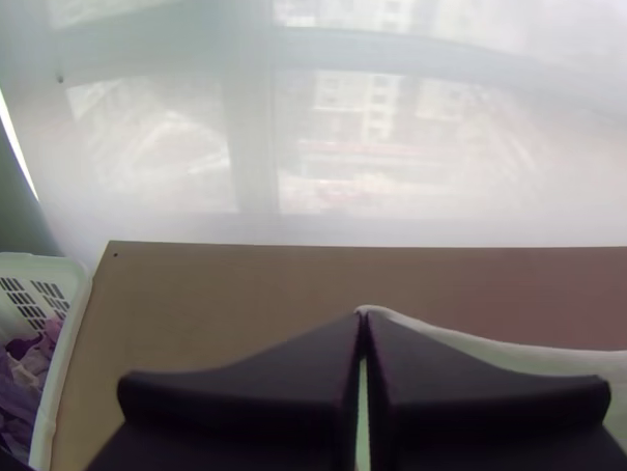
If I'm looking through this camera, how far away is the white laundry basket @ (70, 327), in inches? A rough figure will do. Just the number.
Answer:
14
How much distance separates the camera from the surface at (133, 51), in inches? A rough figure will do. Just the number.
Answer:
19
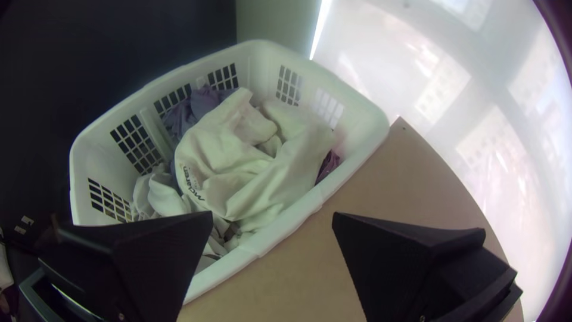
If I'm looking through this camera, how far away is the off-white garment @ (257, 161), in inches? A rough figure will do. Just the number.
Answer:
14
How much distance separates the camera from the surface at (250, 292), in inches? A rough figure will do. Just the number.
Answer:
8
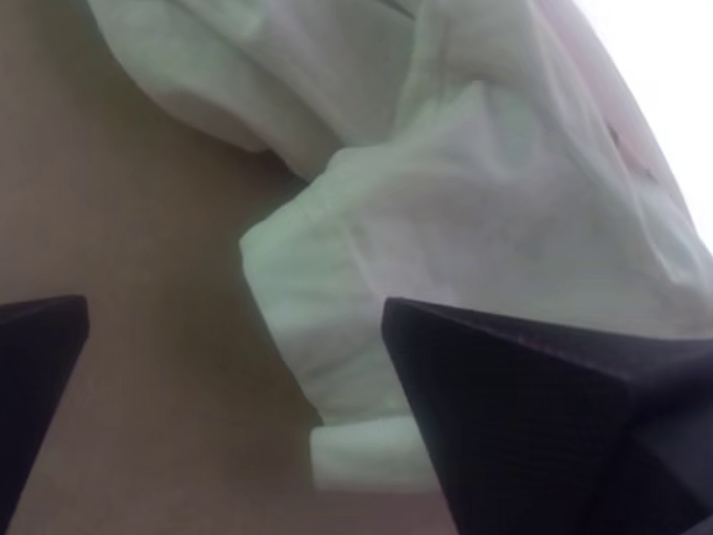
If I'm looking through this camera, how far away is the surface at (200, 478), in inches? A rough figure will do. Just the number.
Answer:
6
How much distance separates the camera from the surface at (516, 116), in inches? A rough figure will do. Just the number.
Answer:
6
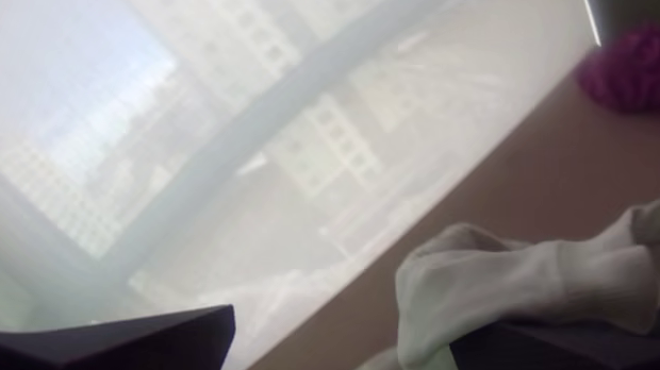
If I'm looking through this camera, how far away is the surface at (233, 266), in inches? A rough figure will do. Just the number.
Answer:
26
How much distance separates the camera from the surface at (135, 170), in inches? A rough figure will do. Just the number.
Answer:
22
